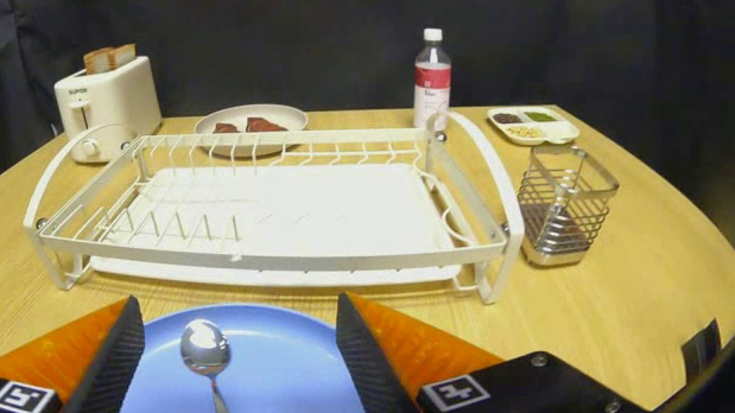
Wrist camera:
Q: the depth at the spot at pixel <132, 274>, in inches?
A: 12.2 in
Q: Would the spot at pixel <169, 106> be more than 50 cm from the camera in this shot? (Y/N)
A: Y
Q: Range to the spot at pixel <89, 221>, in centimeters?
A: 35.3 cm
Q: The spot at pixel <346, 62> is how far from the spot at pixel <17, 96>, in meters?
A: 0.834 m
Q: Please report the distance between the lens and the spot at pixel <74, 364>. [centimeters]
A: 8.2 cm
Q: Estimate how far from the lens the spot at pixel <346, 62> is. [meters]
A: 0.774 m
